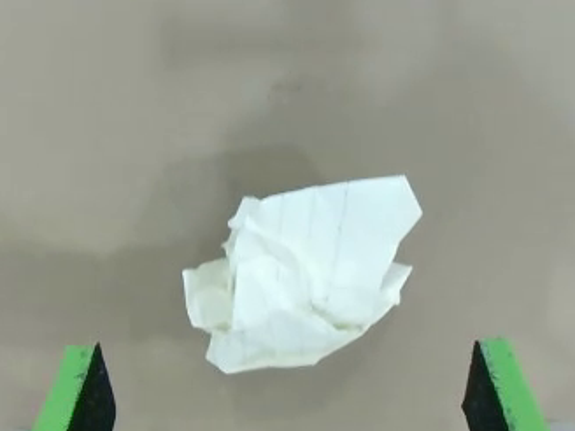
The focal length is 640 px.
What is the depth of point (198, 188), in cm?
18.3
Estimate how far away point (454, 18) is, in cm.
17.4
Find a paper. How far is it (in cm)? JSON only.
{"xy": [307, 275], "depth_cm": 15.6}
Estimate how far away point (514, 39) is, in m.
0.175
